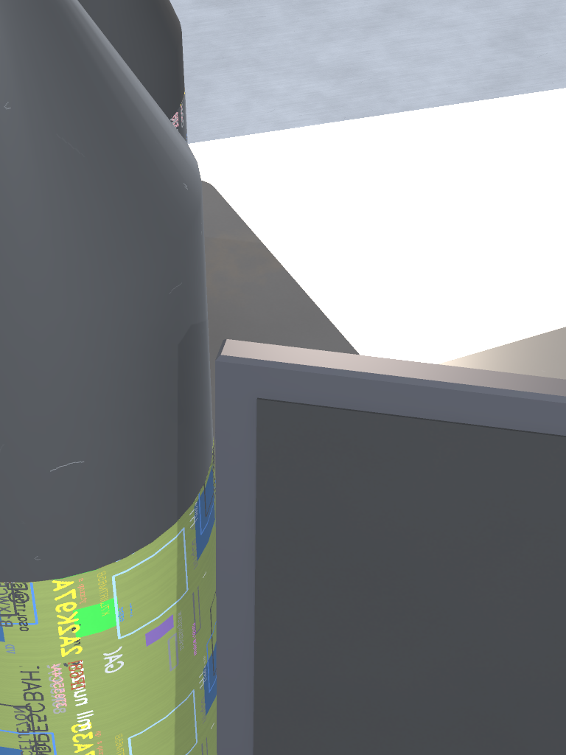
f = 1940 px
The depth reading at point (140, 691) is 0.479 m.
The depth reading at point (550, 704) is 0.435 m.
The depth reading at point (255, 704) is 0.453 m.
